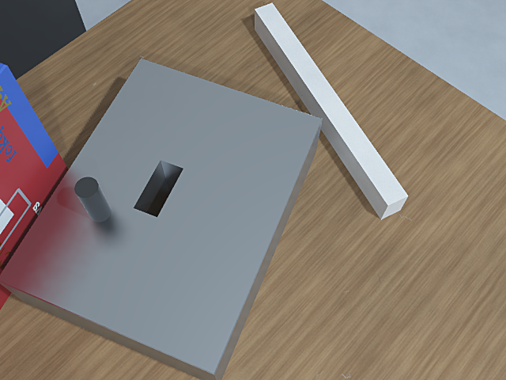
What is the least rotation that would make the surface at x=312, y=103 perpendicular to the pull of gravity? about 89°
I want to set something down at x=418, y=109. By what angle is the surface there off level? about 0°
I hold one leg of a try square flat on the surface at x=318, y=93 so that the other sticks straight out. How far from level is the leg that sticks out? about 89°
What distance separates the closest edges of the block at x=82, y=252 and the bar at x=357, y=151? about 0.012 m
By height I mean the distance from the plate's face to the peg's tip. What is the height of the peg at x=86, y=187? about 0.028 m
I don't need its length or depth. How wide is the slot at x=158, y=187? about 0.014 m
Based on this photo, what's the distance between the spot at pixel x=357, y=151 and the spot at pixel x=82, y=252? about 0.170 m
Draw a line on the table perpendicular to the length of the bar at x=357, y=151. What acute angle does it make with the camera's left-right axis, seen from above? about 27°
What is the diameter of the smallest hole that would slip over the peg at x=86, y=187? about 0.012 m
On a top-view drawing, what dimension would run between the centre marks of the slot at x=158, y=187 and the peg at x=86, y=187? about 0.033 m
